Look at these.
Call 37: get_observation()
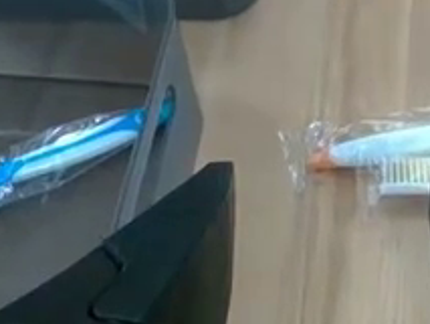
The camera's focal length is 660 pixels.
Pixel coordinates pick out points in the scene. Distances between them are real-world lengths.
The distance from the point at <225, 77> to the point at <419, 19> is 10 cm.
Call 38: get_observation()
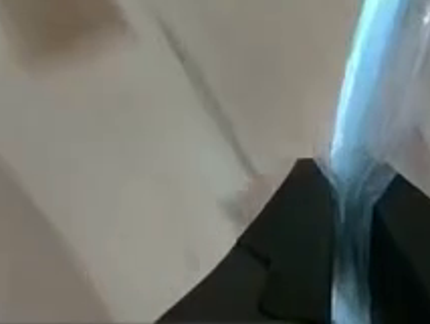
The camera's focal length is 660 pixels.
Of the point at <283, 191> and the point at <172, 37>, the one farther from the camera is the point at <172, 37>.
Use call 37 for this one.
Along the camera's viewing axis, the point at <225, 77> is 32 cm out.
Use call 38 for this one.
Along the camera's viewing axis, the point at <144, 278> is 14 cm out.
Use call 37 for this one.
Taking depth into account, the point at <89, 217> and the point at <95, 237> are 1 cm apart.
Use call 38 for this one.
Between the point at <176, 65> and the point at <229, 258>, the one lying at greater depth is the point at <176, 65>.
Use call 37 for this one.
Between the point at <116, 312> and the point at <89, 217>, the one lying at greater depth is the point at <89, 217>.
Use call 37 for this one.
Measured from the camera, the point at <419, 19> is 31 cm away.
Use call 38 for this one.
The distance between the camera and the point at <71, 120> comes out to 13 cm.
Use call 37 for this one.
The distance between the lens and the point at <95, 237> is 30 cm.
